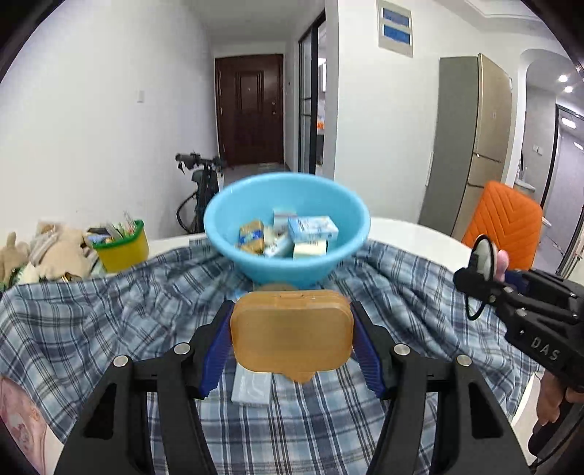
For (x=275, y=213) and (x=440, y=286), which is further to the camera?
(x=275, y=213)

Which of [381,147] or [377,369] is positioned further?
[381,147]

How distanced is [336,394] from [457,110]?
1909 mm

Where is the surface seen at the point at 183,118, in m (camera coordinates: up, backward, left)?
(1.186, -1.669, 1.003)

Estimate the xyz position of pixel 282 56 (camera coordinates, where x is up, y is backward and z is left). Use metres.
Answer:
(3.256, -2.834, 0.141)

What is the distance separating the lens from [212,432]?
187mm

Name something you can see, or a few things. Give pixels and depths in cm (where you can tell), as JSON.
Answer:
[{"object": "white worktop", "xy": [420, 238], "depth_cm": 55.0}, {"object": "blue plaid cloth", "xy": [110, 329], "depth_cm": 26.8}, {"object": "orange chair", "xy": [504, 223]}, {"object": "yellow tub", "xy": [122, 249], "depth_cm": 40.0}, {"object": "dark door", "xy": [250, 110], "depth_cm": 334.9}]

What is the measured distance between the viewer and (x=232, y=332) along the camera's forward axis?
9.7 centimetres

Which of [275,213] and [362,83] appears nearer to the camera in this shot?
[275,213]

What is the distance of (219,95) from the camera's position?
121.77 inches

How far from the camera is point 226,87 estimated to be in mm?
3026

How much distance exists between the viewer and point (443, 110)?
124.9 centimetres

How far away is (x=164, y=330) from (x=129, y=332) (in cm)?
7.2

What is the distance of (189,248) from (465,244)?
1.079 meters

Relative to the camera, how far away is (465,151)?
1.181 m

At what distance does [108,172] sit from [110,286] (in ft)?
2.285

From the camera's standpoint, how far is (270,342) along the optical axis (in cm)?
9.6

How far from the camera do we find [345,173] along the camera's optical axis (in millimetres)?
1628
